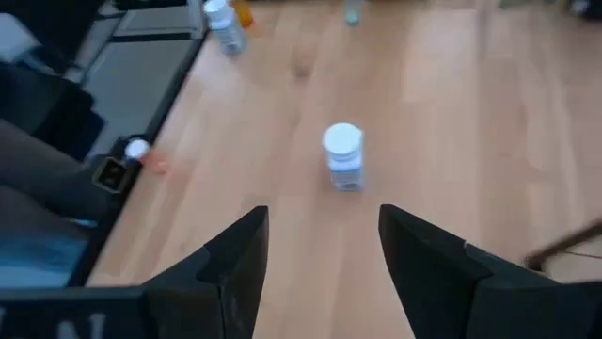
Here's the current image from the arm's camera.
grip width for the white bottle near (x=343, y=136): 3.6 centimeters
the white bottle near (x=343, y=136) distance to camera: 32.1 centimeters
